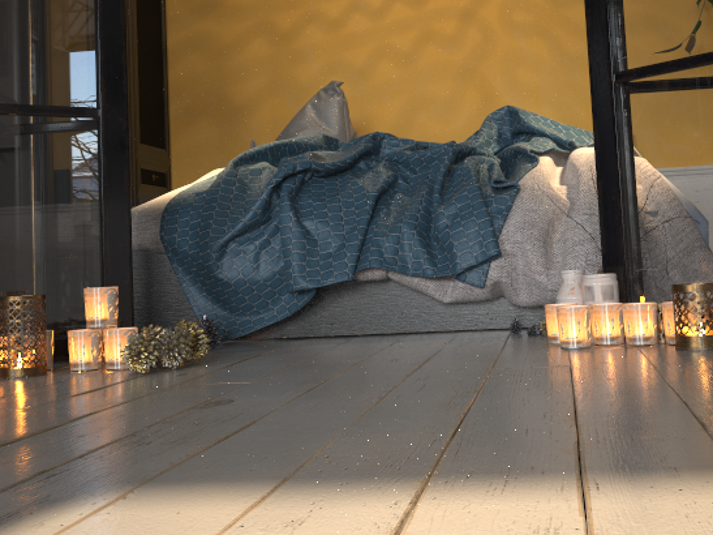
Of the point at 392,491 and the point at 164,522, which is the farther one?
the point at 392,491

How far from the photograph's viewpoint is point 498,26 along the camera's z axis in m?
5.61

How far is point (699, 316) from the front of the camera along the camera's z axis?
247 cm

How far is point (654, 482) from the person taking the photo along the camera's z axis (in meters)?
1.14

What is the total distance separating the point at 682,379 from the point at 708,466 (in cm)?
80

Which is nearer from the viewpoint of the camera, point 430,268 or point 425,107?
point 430,268

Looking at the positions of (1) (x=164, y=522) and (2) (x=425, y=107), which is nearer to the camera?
(1) (x=164, y=522)

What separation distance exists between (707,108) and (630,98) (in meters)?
0.24

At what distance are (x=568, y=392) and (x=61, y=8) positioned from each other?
1.85 metres

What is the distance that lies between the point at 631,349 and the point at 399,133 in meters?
3.22

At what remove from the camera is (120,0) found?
3.14m

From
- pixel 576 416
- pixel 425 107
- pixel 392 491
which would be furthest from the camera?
pixel 425 107

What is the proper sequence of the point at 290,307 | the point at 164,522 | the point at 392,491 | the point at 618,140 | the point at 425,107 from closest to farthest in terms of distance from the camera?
the point at 164,522, the point at 392,491, the point at 618,140, the point at 290,307, the point at 425,107

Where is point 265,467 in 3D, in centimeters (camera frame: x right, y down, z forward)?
(-10, 22, 134)

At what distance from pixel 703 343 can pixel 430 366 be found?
1.92ft

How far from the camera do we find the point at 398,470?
4.23 feet

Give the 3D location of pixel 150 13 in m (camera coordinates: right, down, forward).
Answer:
(-1.02, -1.25, 5.66)

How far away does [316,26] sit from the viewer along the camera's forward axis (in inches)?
227

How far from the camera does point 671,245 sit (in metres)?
2.78

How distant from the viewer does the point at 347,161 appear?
142 inches

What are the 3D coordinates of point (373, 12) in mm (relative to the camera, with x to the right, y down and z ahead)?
(84, -1282, 5716)

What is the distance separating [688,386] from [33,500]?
107cm

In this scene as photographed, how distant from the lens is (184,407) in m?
1.98
